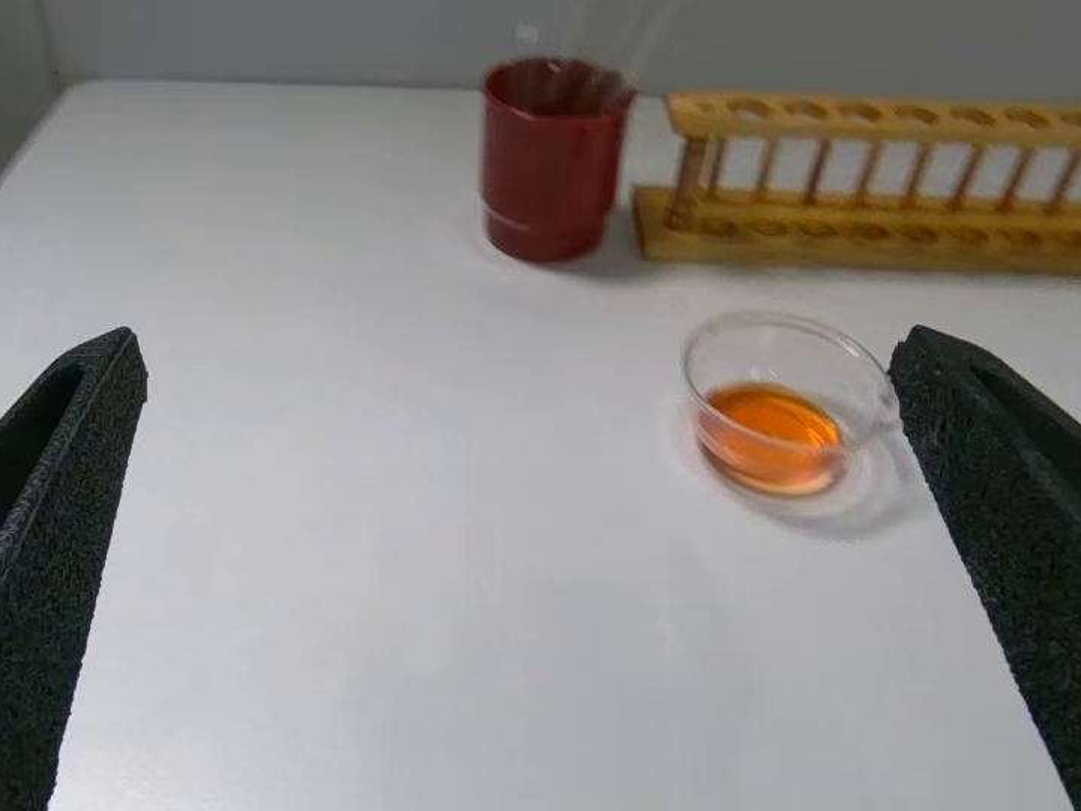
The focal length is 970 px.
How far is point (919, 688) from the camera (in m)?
0.34
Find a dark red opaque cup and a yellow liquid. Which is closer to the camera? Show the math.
Dark red opaque cup: at (554, 135), depth: about 49.2 cm
Yellow liquid: at (788, 466), depth: about 40.1 cm
Depths: 40.1 < 49.2
Answer: yellow liquid
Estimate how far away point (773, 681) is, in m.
0.34
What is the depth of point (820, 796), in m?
0.31
